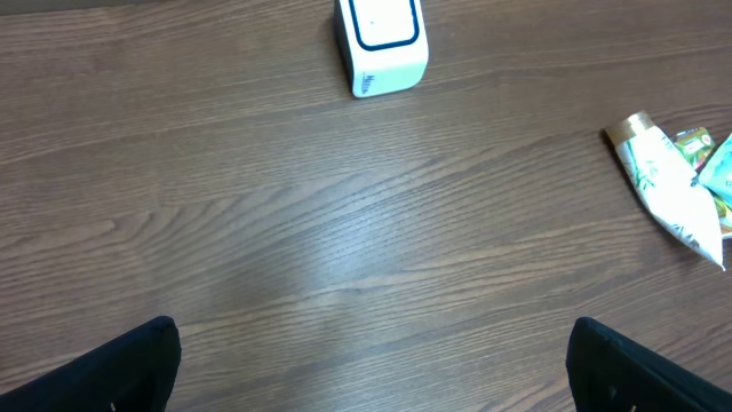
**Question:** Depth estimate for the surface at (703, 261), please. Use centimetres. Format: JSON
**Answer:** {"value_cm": 48.3}

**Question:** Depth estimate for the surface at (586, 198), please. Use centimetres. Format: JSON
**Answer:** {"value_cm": 47.6}

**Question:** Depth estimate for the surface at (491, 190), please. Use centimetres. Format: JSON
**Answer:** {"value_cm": 45.8}

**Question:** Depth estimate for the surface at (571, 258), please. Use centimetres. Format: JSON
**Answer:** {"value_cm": 45.6}

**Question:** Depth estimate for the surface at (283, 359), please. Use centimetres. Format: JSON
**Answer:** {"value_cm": 38.6}

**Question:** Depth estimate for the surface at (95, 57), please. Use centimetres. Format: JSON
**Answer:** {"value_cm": 42.0}

